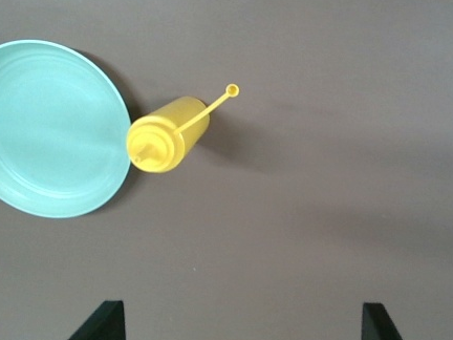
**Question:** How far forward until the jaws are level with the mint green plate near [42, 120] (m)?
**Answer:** around 0.309 m

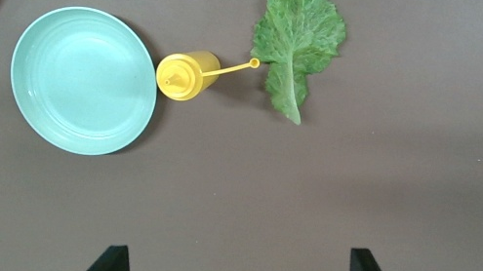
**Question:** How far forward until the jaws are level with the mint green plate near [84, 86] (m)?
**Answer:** around 0.370 m

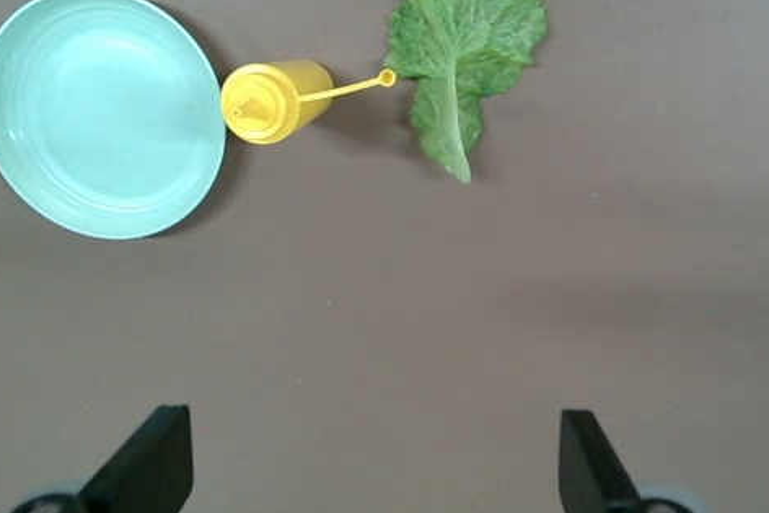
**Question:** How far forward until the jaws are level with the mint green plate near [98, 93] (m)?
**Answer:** around 0.361 m

